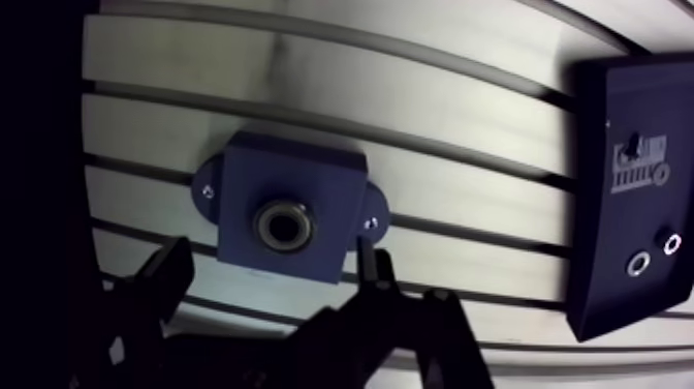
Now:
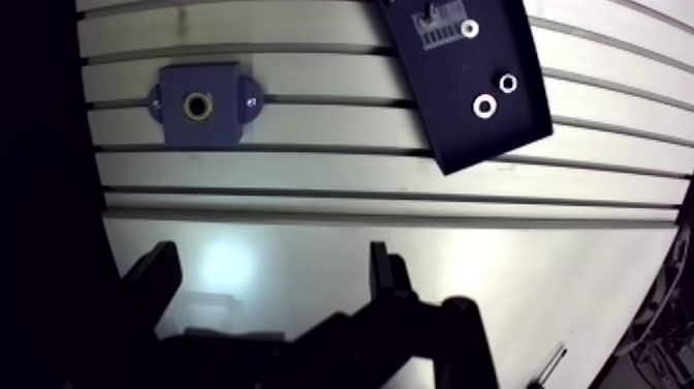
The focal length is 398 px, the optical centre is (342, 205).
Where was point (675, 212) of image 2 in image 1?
out of view
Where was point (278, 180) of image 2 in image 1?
hidden
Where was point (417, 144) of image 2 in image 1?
[551, 296]
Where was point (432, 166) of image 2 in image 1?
[558, 320]
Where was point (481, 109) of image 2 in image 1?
[634, 266]
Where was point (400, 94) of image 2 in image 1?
[560, 240]
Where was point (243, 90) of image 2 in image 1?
[365, 209]
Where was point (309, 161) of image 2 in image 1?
hidden
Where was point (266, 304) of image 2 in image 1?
out of view
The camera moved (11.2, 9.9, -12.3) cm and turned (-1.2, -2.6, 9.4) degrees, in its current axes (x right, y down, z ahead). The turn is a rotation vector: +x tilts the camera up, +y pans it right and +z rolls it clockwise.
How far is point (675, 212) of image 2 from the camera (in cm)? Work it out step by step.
Match in image 1: out of view, so can't triangulate
Depth ≈ 44.1 cm
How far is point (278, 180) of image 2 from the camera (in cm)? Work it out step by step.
Match in image 1: hidden, so can't triangulate
Depth ≈ 40.5 cm
